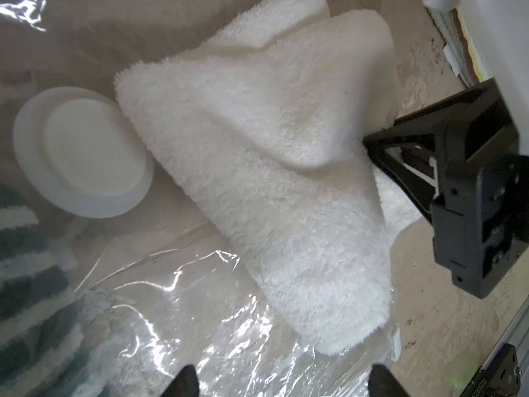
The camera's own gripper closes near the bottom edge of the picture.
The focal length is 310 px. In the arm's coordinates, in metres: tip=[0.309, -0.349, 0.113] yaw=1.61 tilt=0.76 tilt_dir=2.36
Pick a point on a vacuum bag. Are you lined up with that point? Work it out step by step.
Vacuum bag: at (232, 320)
Where the gripper would land, going straight down: (192, 308)
Gap right in the picture: about 0.026 m
Gap up in the picture: about -0.011 m
Picture right, in the arm's axes = (cos(yaw), sin(yaw)) = (cos(1.61), sin(1.61)) = (-0.039, 0.999)
Picture up, in the arm's axes = (-sin(yaw), cos(yaw)) = (-0.999, -0.039)
Move = gap right * picture right + gap up * picture up = 0.026 * (-0.039, 0.999) + (-0.011) * (-0.999, -0.039) = (0.010, 0.026) m
Target = tip + move = (0.309, -0.349) + (0.010, 0.026) = (0.319, -0.323) m
Length of the move = sqrt(0.010^2 + 0.026^2) = 0.028 m
Lined up (within 0.02 m)? 0.028 >= 0.02, so no
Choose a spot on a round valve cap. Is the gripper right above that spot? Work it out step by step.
Round valve cap: at (81, 150)
Where the gripper would land, going straight down: (192, 308)
Gap right in the picture: about -0.053 m
Gap up in the picture: about 0.074 m
Picture right, in the arm's axes = (cos(yaw), sin(yaw)) = (cos(1.61), sin(1.61)) = (-0.039, 0.999)
Picture up, in the arm's axes = (-sin(yaw), cos(yaw)) = (-0.999, -0.039)
Move = gap right * picture right + gap up * picture up = -0.053 * (-0.039, 0.999) + 0.074 * (-0.999, -0.039) = (-0.072, -0.056) m
Target = tip + move = (0.309, -0.349) + (-0.072, -0.056) = (0.237, -0.405) m
Length of the move = sqrt((-0.072)^2 + (-0.056)^2) = 0.091 m
Lined up (within 0.02 m)? 0.091 >= 0.02, so no
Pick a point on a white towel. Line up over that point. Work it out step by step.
White towel: at (265, 169)
Where the gripper would land, going straight down: (192, 308)
Gap right in the picture: about 0.022 m
Gap up in the picture: about 0.071 m
Picture right, in the arm's axes = (cos(yaw), sin(yaw)) = (cos(1.61), sin(1.61)) = (-0.039, 0.999)
Picture up, in the arm's axes = (-sin(yaw), cos(yaw)) = (-0.999, -0.039)
Move = gap right * picture right + gap up * picture up = 0.022 * (-0.039, 0.999) + 0.071 * (-0.999, -0.039) = (-0.072, 0.019) m
Target = tip + move = (0.309, -0.349) + (-0.072, 0.019) = (0.237, -0.330) m
Length of the move = sqrt((-0.072)^2 + 0.019^2) = 0.074 m
Lined up before moving (within 0.02 m)? 0.074 >= 0.02, so no
